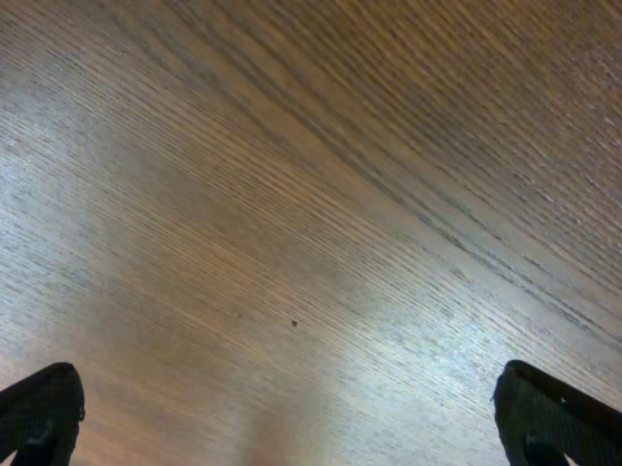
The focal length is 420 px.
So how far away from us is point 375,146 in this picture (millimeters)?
150 millimeters
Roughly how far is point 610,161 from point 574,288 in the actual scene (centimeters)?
5.4 centimeters
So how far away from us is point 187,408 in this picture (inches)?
9.8 inches
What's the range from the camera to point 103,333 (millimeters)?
223 millimeters
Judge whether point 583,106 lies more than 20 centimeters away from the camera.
no
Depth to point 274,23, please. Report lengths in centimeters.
13.3 centimeters
